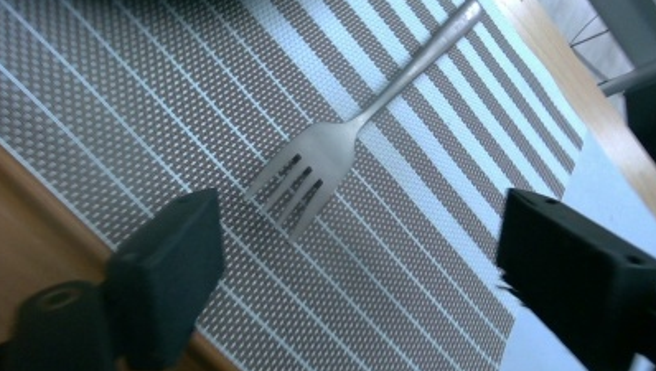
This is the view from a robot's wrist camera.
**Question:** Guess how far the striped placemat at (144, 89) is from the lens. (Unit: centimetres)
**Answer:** The camera is 10.7cm from the striped placemat at (144, 89).

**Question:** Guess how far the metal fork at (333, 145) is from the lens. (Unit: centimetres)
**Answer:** The camera is 13.2cm from the metal fork at (333, 145).

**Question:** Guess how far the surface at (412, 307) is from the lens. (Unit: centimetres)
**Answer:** The camera is 13.7cm from the surface at (412, 307).

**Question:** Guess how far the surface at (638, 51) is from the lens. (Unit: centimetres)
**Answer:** The camera is 208.8cm from the surface at (638, 51).

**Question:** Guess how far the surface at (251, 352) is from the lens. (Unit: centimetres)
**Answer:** The camera is 10.5cm from the surface at (251, 352).

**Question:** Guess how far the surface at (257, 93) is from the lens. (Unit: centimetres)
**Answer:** The camera is 12.5cm from the surface at (257, 93).

